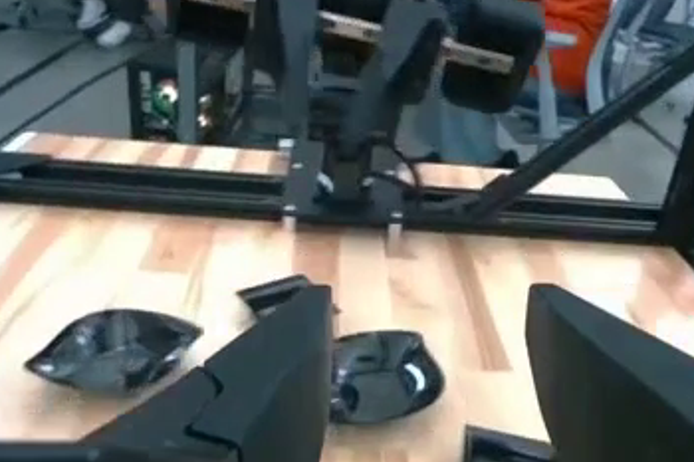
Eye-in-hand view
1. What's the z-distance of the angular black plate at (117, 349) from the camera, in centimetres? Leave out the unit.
43.0
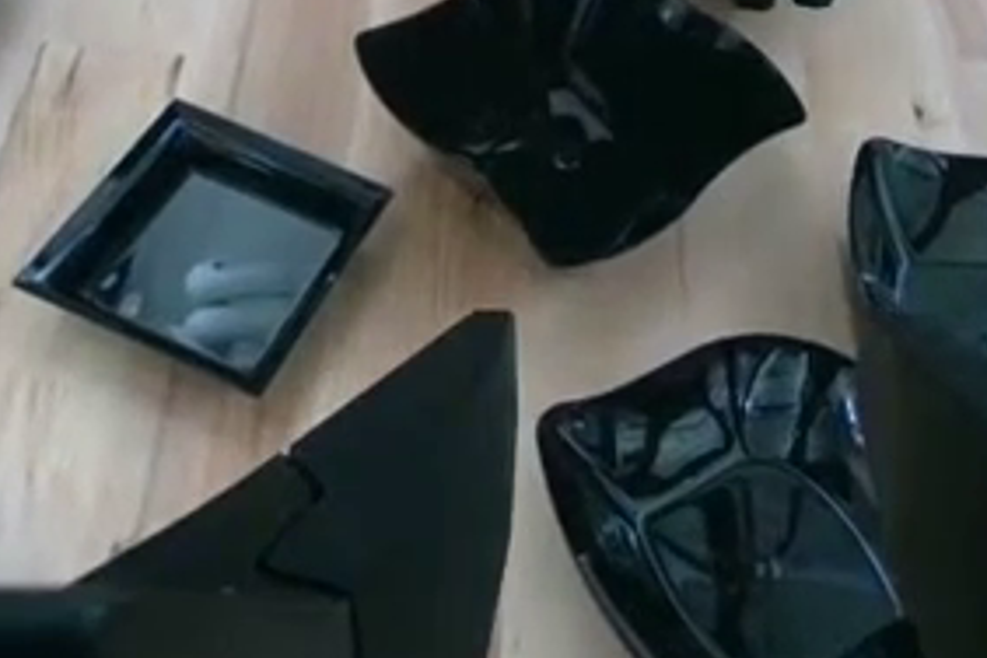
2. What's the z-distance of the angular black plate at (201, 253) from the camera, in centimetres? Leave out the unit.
27.0
